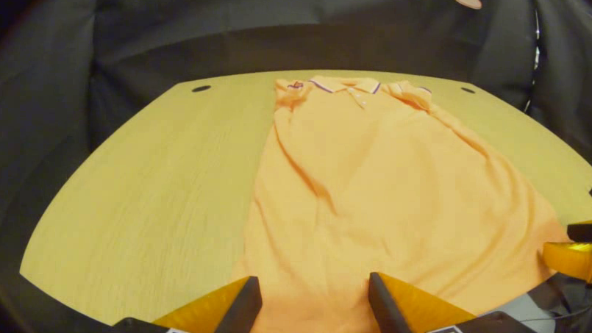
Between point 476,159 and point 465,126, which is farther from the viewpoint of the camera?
point 465,126

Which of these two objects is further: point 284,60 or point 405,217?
point 284,60

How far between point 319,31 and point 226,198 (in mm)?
701

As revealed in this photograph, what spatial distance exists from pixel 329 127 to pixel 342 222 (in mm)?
200

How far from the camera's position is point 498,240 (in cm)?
16.0

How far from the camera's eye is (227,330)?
0.076m

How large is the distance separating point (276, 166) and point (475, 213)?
0.239m

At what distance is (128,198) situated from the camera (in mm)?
238

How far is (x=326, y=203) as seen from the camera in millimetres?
226

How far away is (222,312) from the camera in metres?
0.091

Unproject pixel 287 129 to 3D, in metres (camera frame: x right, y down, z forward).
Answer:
(-0.013, -0.064, 0.348)

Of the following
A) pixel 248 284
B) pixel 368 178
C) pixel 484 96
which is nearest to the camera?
pixel 248 284

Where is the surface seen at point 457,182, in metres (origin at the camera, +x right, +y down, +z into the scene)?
(0.197, 0.020, 0.240)

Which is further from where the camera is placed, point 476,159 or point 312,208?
point 476,159

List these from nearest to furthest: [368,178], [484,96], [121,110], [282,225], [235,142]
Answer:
[282,225] → [368,178] → [235,142] → [484,96] → [121,110]

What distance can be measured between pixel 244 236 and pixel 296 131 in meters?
0.202

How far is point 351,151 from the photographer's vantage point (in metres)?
0.301

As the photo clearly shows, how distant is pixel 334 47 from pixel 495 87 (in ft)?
2.340

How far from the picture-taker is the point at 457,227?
0.611 feet

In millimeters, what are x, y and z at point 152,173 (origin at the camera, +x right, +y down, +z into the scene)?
(-198, 7, 281)

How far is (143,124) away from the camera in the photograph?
440mm

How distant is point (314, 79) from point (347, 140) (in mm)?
330

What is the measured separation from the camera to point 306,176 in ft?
0.859
